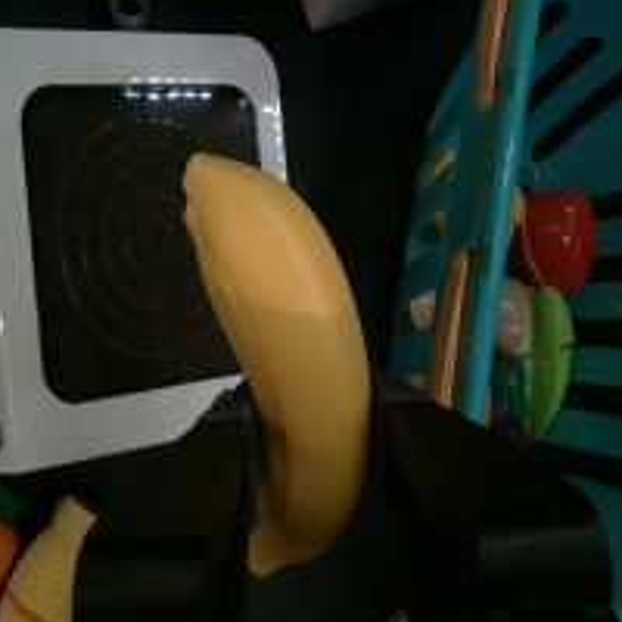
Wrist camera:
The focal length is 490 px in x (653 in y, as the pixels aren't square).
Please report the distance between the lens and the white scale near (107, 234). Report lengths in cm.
about 23.6cm
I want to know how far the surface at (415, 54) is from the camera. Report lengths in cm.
about 32.7cm
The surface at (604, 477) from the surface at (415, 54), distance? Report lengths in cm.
about 22.4cm
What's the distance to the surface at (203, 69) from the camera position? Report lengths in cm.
about 25.7cm
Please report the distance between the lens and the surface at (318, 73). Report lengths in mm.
about 299mm
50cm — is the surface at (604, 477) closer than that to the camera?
yes
